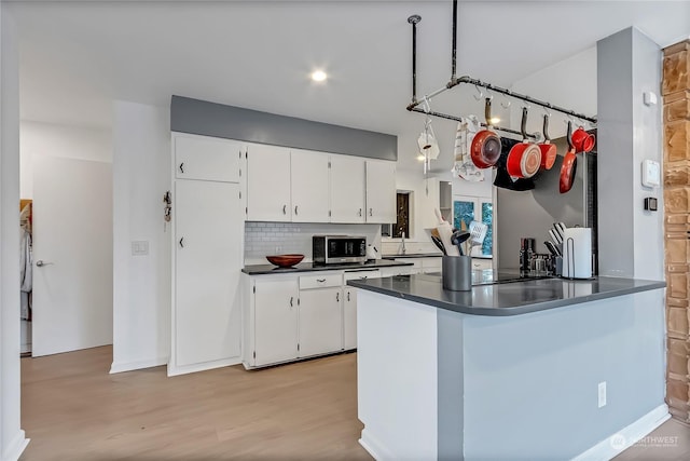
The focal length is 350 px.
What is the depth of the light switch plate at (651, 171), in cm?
212.1
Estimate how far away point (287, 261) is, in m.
3.36
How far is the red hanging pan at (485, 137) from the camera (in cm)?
190.3
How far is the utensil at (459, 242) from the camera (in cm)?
159.0
